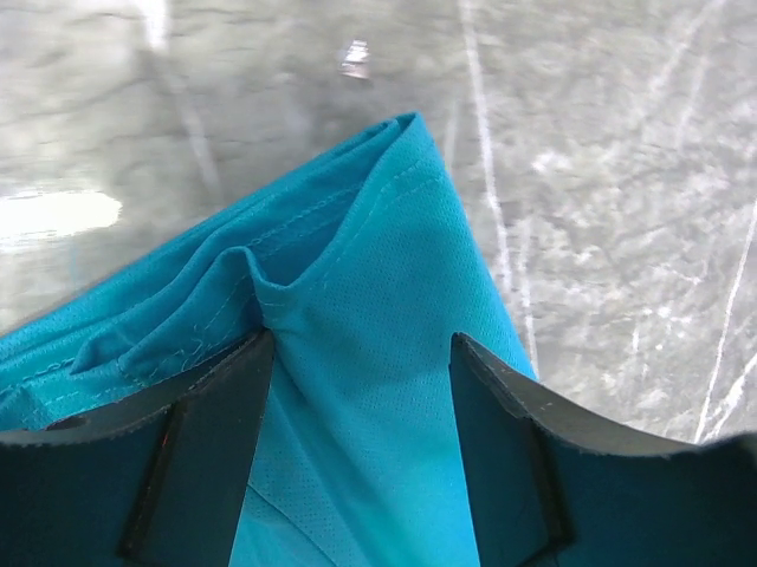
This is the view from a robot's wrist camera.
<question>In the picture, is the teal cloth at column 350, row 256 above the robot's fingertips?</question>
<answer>Yes.</answer>
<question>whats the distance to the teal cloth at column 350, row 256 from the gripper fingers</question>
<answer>Around 2.7 cm, I'd say.</answer>
